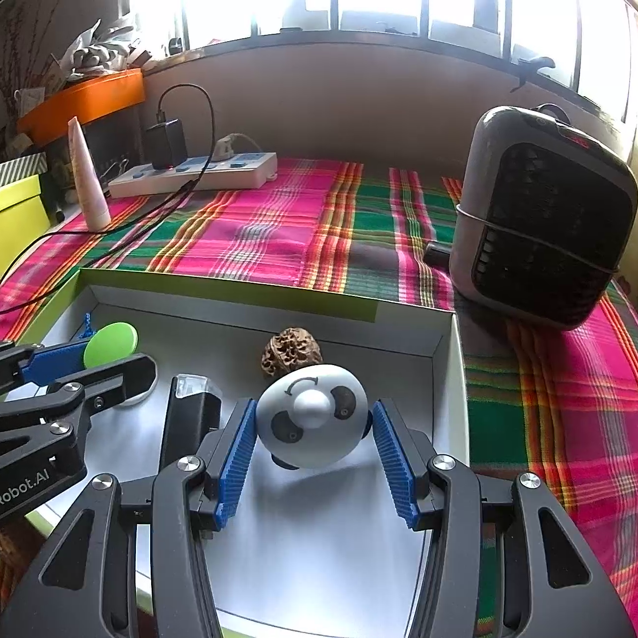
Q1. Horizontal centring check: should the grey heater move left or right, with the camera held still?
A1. Left.

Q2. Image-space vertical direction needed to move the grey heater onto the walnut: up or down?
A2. Down.

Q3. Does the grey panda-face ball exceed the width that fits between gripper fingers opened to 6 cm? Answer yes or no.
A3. No.

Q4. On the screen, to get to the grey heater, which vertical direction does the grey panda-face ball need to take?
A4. Up.

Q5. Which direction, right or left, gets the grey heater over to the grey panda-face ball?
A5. Left.

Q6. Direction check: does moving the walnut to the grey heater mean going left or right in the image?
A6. Right.

